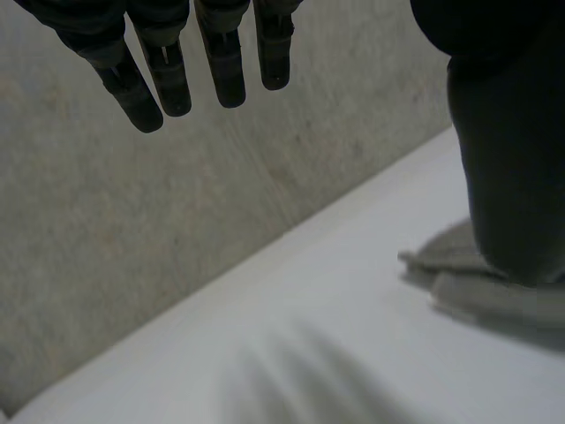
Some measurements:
checking depth order, the point at 139,354 or the point at 351,186 nearer the camera? The point at 139,354 is in front.
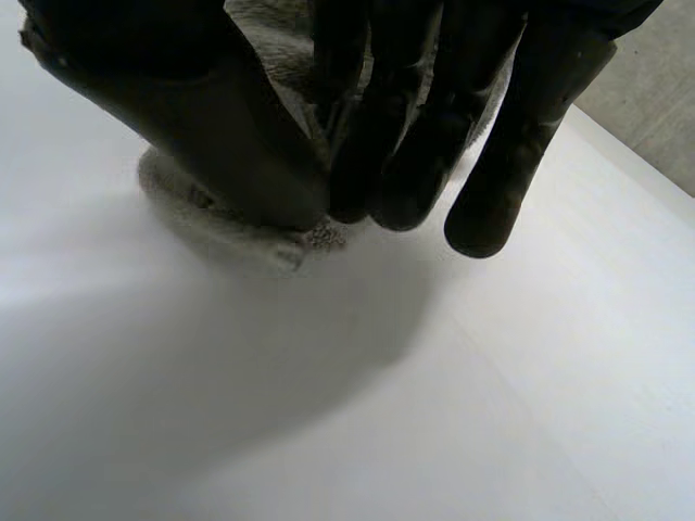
checking depth order, the point at 659,66 or the point at 655,200 nearer the camera? The point at 655,200 is in front.
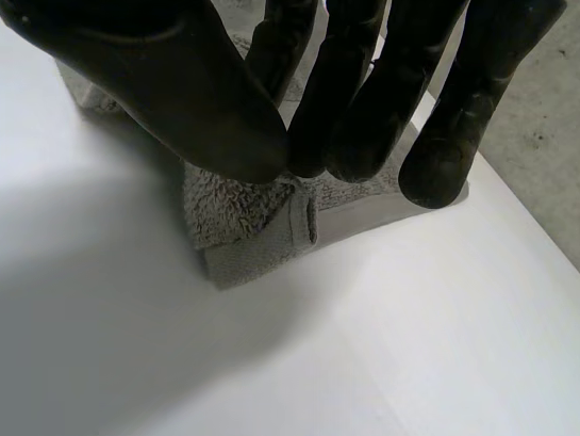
checking depth order, the point at 514,226 or the point at 156,354 nearer the camera? The point at 156,354 is in front.
